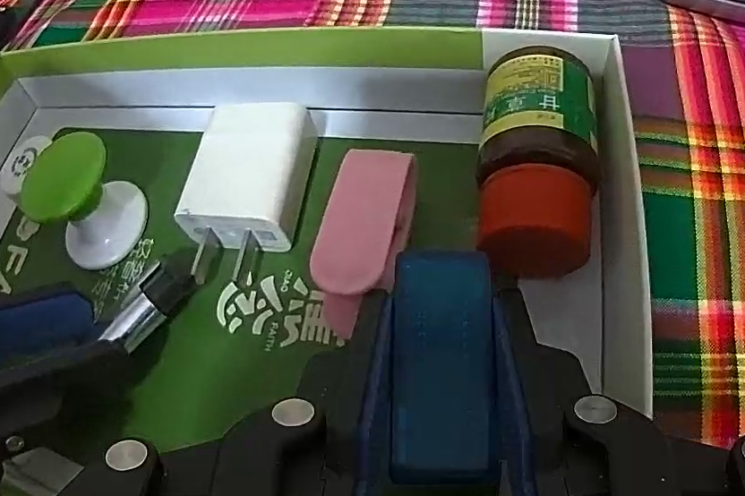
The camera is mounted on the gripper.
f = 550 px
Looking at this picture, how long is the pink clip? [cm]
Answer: 4.7 centimetres
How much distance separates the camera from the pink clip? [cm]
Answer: 12.7 centimetres
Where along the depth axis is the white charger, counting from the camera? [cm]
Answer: 14.0 centimetres
